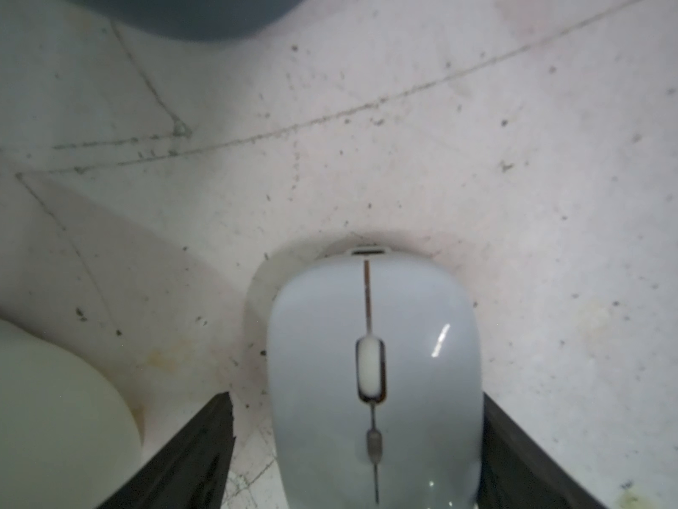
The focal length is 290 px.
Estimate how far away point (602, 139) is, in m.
0.07
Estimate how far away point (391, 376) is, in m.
0.07
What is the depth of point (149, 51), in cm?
7.3
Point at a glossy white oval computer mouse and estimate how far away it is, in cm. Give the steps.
Pixel: (378, 401)
Endpoints: (268, 378), (480, 378)
Size in the image = 480 - 268 = 212 px
Physical size ~ 5.4 cm
Depth = focal length * physical size / size in the image = 290 * 5.4 / 212 = 7.4 cm
